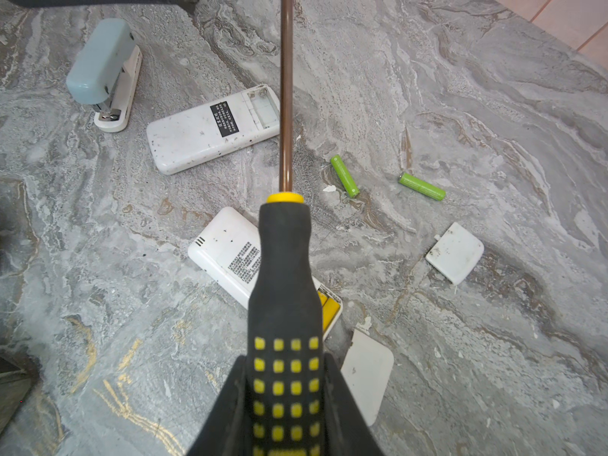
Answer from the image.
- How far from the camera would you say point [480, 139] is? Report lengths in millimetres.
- Roughly 293 millimetres.
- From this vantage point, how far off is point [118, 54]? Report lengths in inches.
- Roughly 9.0 inches.
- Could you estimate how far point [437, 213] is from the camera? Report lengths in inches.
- Roughly 10.2 inches.
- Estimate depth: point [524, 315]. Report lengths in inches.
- Roughly 9.4 inches.
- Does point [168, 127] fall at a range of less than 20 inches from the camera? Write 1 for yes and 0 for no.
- 1
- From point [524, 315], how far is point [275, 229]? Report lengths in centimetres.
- Roughly 26.1 centimetres.
